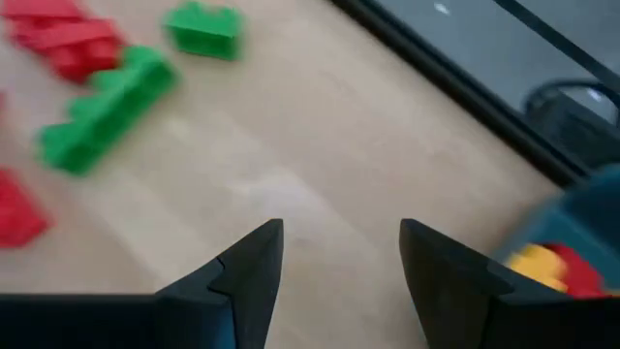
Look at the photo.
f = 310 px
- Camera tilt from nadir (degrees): 13
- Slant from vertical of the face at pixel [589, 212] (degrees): 12
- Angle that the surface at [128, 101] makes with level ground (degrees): 83
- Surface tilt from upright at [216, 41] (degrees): 7
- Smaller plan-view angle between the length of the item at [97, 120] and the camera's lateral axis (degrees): 51
